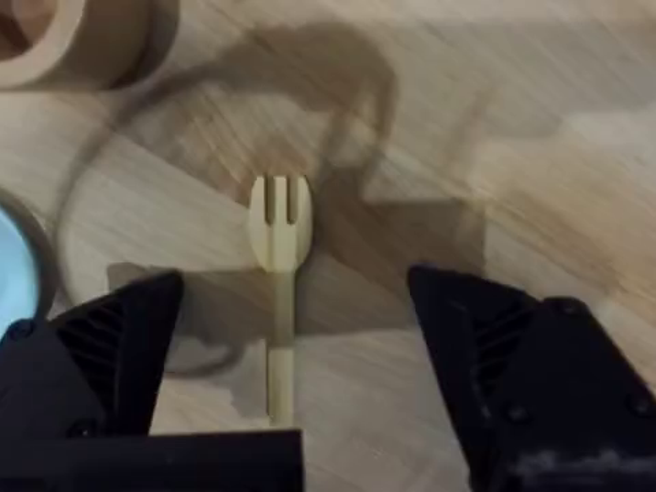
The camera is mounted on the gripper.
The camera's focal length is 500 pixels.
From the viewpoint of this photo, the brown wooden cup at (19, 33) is 0.165 meters away.
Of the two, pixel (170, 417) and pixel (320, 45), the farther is pixel (170, 417).
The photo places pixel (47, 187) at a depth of 0.188 meters.
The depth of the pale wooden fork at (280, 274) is 0.200 meters.
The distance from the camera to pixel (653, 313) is 0.224 meters.
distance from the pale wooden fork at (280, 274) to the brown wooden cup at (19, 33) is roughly 0.128 meters
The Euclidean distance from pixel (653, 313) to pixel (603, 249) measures 0.040 meters.
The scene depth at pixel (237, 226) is 0.198 meters.
